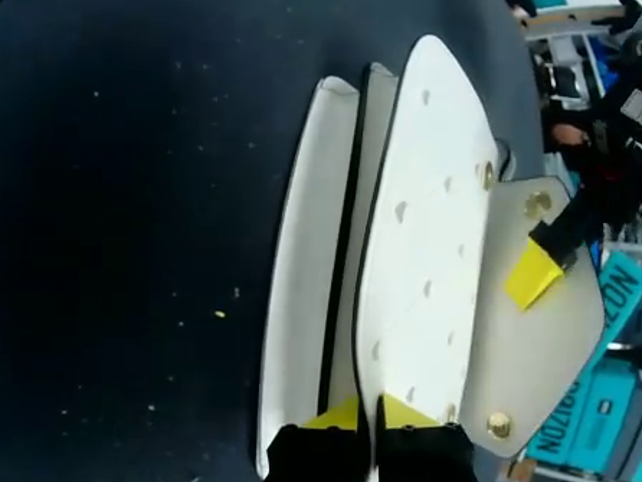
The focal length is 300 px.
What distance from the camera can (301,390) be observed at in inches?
4.96

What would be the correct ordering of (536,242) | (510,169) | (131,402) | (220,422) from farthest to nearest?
1. (510,169)
2. (536,242)
3. (220,422)
4. (131,402)

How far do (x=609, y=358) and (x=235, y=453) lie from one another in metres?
1.154

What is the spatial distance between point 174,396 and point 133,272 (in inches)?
1.86

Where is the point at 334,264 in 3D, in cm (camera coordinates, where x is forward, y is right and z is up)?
(13.6, 0.6, -1.0)

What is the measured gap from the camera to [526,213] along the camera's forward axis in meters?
0.160

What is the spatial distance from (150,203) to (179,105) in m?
0.037

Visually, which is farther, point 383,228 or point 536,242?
point 536,242

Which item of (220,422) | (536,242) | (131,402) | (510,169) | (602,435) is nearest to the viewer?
(131,402)

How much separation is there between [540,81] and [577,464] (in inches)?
84.24

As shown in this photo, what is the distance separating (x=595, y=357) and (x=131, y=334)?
99.4cm

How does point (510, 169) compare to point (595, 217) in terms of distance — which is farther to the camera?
point (510, 169)

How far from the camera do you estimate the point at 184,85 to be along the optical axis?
99 millimetres

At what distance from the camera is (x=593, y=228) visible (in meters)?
0.120

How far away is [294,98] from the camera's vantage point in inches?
5.10

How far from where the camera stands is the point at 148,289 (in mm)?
93

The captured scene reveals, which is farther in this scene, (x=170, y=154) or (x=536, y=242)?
(x=536, y=242)

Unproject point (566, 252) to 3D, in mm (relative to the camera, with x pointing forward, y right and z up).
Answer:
(126, 131, -2)

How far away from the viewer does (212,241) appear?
0.108 m

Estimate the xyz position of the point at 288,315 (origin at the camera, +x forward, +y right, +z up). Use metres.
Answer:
(0.126, -0.014, -0.031)

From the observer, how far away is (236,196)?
11.4cm

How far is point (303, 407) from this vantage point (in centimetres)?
12.5

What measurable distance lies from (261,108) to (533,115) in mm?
541
